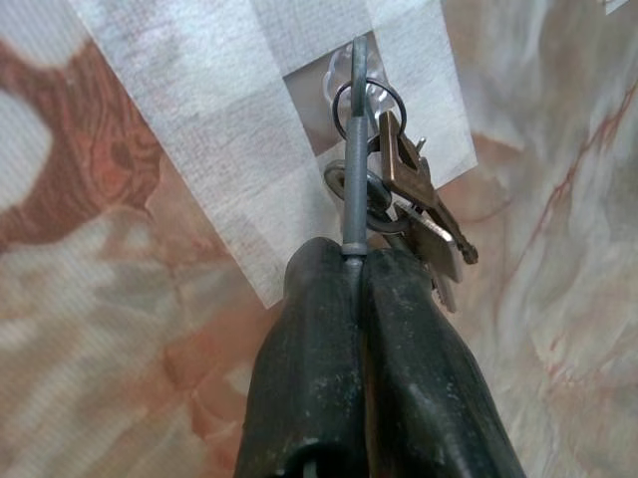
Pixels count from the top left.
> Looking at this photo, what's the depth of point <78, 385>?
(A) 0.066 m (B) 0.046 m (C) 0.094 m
C
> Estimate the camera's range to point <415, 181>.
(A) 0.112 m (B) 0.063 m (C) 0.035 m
A
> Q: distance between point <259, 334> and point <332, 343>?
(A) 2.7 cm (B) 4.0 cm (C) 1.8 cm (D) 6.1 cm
D
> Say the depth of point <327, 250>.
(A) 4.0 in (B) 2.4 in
A
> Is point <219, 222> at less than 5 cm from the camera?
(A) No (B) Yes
A
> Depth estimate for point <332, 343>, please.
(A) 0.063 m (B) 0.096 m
A
